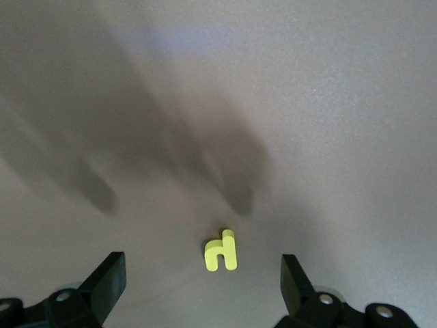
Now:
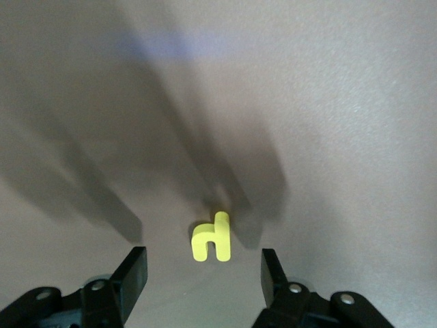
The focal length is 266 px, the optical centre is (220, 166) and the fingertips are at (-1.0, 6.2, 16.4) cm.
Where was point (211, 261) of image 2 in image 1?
[221, 270]
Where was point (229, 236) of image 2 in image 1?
[234, 248]
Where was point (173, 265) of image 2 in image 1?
[189, 275]
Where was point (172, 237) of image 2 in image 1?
[186, 250]
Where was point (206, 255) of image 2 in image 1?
[217, 266]
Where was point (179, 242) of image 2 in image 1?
[193, 255]
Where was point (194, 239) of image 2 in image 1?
[207, 253]
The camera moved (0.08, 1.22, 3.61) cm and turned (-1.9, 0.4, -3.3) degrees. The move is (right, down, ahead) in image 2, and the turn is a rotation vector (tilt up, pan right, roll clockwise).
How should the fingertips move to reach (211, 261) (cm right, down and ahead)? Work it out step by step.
In image 1: (221, 270)
Lens distortion: small
With the camera's turn undone = (221, 270) rotated by (1.9, -0.4, 3.3) degrees = (213, 260)
Disparity in x = 213 − 211 = 2 px, too small to triangulate
Estimated depth ≈ 17.4 cm
Right of the camera = (x − centre x) × depth ÷ focal length = (211 − 220) × 17.4 ÷ 266 = -0.6 cm
Down from the camera = (y − centre y) × depth ÷ focal length = (261 − 166) × 17.4 ÷ 266 = 6.2 cm
Offset = (right, down, depth) − fingertips = (-0.6, 6.2, 17.4) − (-1.0, 6.2, 16.4) = (0.4, 0.0, 1.0) cm
Between the fingers? maybe
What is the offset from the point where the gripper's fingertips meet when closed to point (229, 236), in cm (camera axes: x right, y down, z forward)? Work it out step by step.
In image 1: (234, 248)
Lens distortion: small
With the camera's turn undone = (234, 248) rotated by (1.9, -0.4, 3.3) degrees = (228, 239)
Disparity in y = 239 − 236 = 3 px, too small to triangulate
Estimated depth ≈ 15.2 cm
Right of the camera = (x − centre x) × depth ÷ focal length = (229 − 220) × 15.2 ÷ 266 = 0.5 cm
Down from the camera = (y − centre y) × depth ÷ focal length = (236 − 166) × 15.2 ÷ 266 = 4.0 cm
Offset = (right, down, depth) − fingertips = (0.5, 4.0, 15.2) − (-1.0, 6.2, 16.4) = (1.5, -2.2, -1.2) cm
Between the fingers? no
